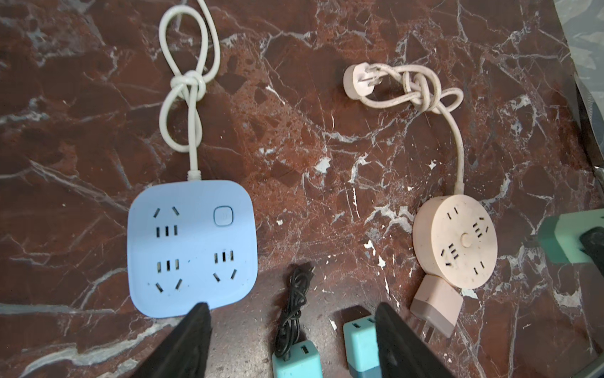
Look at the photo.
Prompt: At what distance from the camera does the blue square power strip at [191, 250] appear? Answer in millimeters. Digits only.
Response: 192

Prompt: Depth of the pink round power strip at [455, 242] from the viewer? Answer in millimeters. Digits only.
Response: 282

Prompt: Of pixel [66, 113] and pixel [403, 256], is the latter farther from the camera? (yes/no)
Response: yes

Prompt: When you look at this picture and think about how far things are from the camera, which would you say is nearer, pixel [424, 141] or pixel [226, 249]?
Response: pixel [226, 249]

